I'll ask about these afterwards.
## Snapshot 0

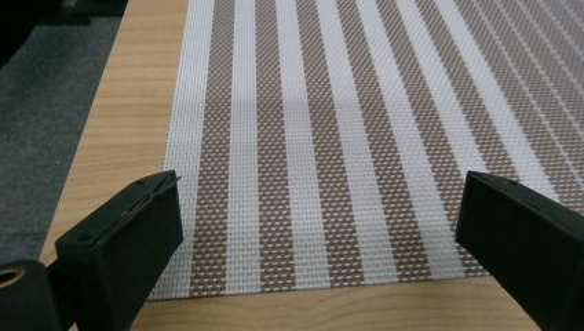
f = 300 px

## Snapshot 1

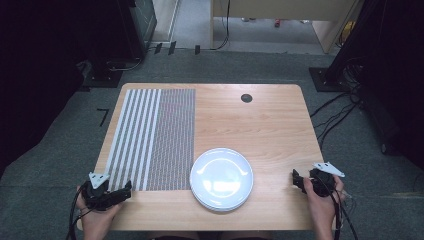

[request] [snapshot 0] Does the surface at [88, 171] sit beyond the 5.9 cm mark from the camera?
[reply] Yes.
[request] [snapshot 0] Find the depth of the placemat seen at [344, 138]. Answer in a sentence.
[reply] The placemat seen at [344, 138] appears at a camera distance of 12.3 cm.
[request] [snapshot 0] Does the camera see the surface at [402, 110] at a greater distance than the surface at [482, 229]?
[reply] Yes.
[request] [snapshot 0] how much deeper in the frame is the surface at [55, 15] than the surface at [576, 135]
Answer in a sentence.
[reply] How much farther the surface at [55, 15] is than the surface at [576, 135] from the camera: 96.4 cm.
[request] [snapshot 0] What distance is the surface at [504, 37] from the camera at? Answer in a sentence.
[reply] The distance between the lens and the surface at [504, 37] is 15.5 cm.
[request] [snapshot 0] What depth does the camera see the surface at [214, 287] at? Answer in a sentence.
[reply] In camera coordinates, the surface at [214, 287] has a depth of 9.6 cm.
